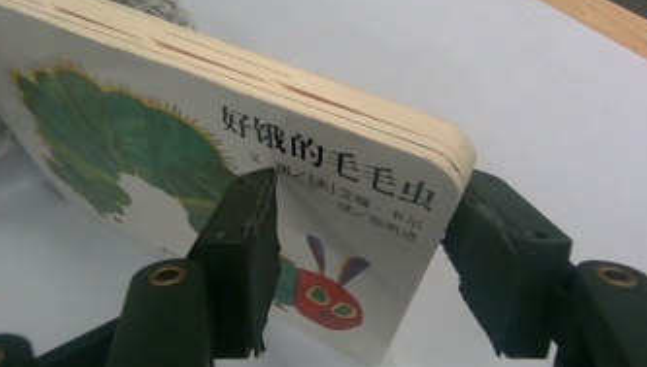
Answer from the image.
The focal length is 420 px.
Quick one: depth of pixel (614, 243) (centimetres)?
21.3
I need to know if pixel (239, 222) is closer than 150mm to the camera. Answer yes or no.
yes
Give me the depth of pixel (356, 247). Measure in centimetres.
10.3
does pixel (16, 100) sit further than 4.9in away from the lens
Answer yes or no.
yes
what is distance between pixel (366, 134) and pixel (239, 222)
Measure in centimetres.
2.7
